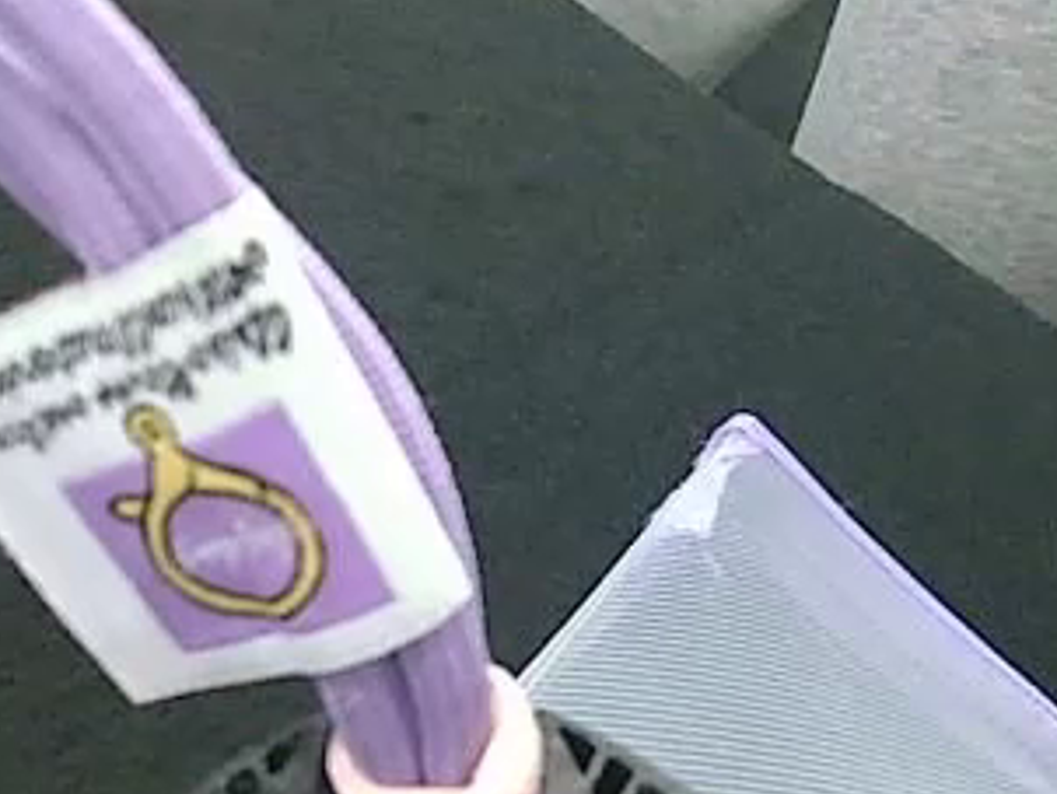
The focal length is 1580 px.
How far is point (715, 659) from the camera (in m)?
0.336
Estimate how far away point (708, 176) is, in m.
0.433
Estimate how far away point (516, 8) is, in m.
0.472
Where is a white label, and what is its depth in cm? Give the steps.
Pixel: (166, 431)
Edge pixels: (84, 283), (282, 673)
Size in the image = √((282 - 84)² + (673 - 283)²) = 437 px
Physical size ≈ 2.8 cm
Distance = focal length · physical size / size in the image = 1580 · 2.8 / 437 = 10.1 cm
